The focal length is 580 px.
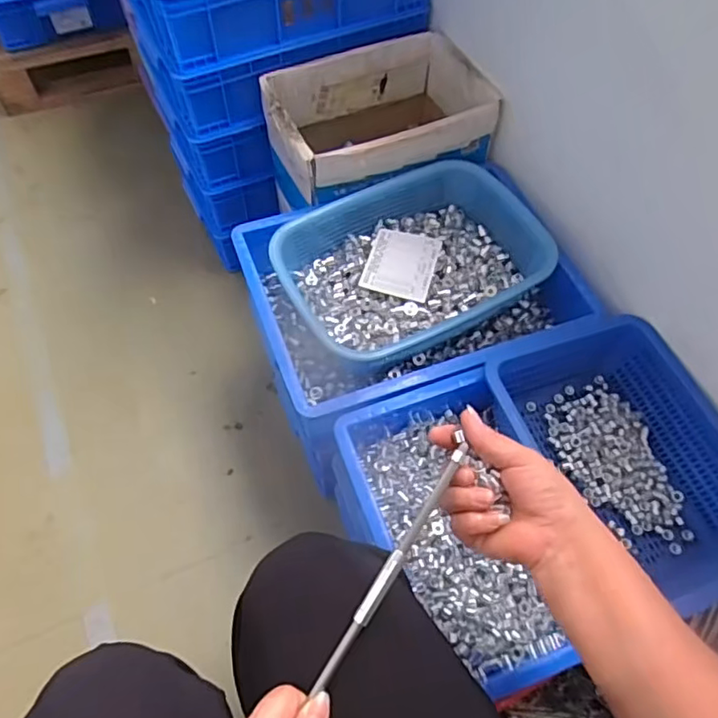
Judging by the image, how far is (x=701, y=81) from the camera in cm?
56.7

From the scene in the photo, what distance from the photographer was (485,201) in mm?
836

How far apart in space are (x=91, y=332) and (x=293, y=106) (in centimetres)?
55.0

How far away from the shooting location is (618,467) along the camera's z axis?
692mm

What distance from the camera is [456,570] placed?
2.066 feet

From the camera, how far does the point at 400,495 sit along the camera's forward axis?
2.164ft

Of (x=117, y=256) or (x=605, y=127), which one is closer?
(x=605, y=127)

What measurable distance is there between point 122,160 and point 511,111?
937 mm

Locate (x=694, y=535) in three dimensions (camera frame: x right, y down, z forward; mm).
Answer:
(384, 202, 662)

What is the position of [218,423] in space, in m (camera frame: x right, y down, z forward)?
(-0.240, 0.111, 0.989)

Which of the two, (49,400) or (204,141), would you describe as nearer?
(204,141)

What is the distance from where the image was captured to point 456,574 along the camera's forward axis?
0.627m

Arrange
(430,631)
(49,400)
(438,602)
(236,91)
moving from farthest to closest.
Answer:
1. (49,400)
2. (236,91)
3. (438,602)
4. (430,631)

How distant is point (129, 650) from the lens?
1.396 ft

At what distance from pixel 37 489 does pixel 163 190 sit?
2.297ft

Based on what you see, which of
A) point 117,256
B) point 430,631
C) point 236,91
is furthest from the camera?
point 117,256

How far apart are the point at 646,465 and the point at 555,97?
0.468 meters

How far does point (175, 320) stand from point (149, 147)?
0.549 metres

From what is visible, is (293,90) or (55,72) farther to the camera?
(55,72)

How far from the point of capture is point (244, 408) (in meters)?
1.005

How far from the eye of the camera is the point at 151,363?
1049 millimetres

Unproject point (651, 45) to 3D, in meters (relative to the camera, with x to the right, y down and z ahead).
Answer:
(0.301, -0.323, 0.595)

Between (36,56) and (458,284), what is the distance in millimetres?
1178
